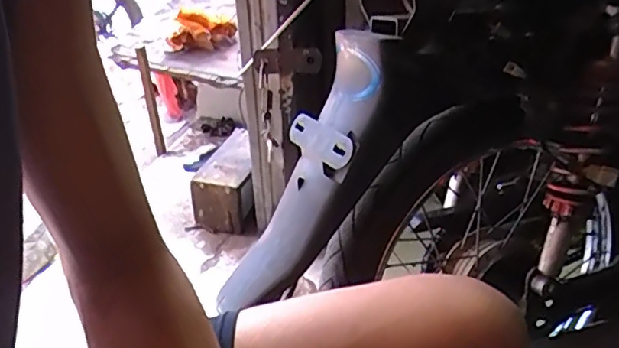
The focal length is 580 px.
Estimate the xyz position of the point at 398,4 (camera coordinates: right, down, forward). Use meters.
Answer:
(0.105, -0.201, 0.681)

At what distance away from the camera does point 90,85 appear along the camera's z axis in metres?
0.320

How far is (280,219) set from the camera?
68.8 cm

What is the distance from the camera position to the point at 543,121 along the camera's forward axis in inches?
27.43

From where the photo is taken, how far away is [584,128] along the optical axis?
0.705 metres

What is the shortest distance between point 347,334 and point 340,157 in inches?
9.90

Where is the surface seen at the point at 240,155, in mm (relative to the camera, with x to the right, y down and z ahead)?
(-199, -53, 1652)

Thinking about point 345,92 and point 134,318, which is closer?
point 134,318

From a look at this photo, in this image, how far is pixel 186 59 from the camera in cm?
217.6

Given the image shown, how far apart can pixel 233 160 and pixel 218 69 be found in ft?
1.681

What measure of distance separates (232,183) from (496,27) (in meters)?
1.023

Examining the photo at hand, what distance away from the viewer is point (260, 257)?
26.68 inches

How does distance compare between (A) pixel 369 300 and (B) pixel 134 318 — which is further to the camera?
(A) pixel 369 300

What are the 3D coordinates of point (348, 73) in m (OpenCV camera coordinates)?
(0.046, -0.121, 0.688)

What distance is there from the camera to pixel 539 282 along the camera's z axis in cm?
76.8

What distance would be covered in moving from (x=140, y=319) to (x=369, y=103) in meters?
0.393

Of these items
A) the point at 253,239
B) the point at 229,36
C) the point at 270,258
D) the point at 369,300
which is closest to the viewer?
the point at 369,300

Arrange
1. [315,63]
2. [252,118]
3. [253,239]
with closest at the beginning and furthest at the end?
1. [315,63]
2. [252,118]
3. [253,239]

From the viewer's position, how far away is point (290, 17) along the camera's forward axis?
45.60 inches

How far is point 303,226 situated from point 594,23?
17.91 inches

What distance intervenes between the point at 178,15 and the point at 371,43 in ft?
5.713

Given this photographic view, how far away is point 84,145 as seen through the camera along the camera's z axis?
32.2cm
